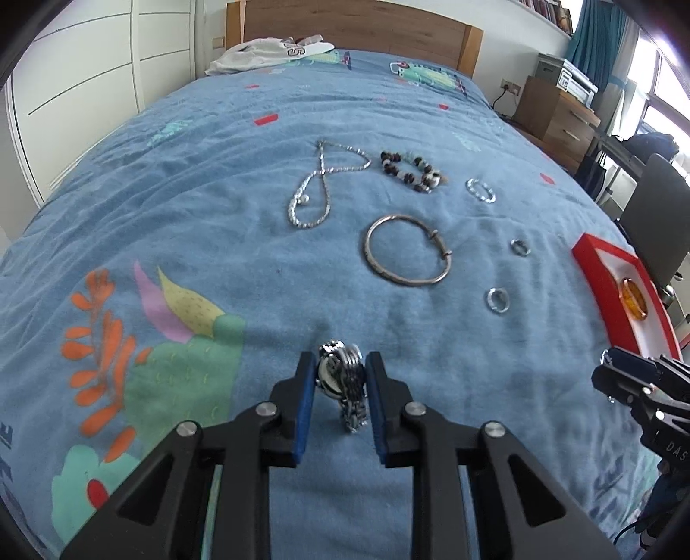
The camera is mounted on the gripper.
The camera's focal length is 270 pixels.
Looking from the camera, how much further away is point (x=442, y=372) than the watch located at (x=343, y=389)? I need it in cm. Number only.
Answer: 3.6
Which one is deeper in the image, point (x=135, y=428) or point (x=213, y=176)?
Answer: point (x=213, y=176)
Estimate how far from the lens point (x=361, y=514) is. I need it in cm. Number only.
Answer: 9.5
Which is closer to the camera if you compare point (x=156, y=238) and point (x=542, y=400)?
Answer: point (x=542, y=400)
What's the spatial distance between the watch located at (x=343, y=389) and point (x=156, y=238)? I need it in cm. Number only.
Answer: 18.6
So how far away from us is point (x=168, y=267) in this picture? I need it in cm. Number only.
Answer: 16.2
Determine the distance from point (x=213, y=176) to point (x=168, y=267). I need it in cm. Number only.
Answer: 11.6
